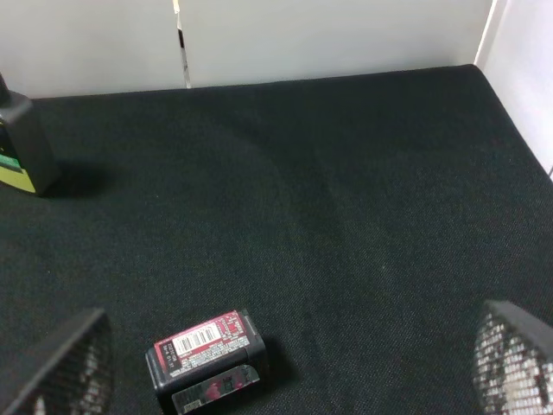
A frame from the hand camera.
1. I need the depth offset of the spot at column 405, row 60 relative to the box at column 206, row 360, please. Give it in meters.
about 0.349 meters
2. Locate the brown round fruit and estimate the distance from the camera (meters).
No brown round fruit in view, so I can't say.
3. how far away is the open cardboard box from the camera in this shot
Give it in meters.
This image doesn't seem to have an open cardboard box in it.
